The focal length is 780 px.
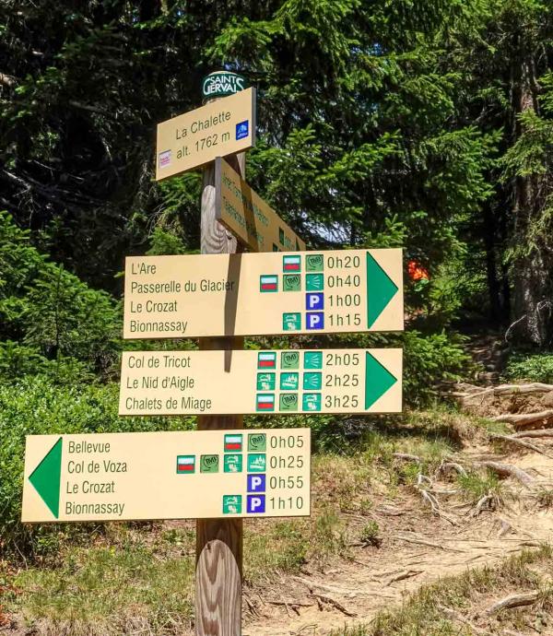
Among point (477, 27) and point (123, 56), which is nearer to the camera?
point (123, 56)

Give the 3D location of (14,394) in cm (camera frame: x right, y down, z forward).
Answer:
(-292, 86, 867)

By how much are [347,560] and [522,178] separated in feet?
39.9

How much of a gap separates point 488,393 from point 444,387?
4.85 ft

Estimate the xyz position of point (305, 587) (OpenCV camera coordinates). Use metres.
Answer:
(0.25, 2.32, 6.71)

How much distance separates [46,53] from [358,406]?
1066cm

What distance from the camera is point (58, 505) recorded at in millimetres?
3387

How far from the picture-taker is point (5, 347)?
1018cm

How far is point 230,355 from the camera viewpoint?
3533 mm

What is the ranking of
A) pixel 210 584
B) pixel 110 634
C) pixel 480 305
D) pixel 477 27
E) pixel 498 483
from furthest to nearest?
pixel 480 305 > pixel 477 27 > pixel 498 483 > pixel 110 634 > pixel 210 584

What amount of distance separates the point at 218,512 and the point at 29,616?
3.17 m

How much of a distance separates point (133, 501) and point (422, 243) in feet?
31.3

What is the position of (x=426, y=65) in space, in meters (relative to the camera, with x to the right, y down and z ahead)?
(2.27, -3.82, 11.81)

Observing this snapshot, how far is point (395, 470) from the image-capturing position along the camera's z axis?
9.93 m

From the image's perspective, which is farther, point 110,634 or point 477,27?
point 477,27

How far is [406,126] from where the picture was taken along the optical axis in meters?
12.0

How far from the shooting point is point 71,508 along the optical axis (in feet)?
11.1

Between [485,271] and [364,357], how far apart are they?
72.2 feet

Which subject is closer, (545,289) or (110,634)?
(110,634)

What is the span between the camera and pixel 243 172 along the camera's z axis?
159 inches

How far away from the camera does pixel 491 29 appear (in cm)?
1730

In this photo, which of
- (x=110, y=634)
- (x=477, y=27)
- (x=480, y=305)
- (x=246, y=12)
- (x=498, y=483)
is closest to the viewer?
(x=110, y=634)

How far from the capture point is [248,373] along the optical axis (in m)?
3.50
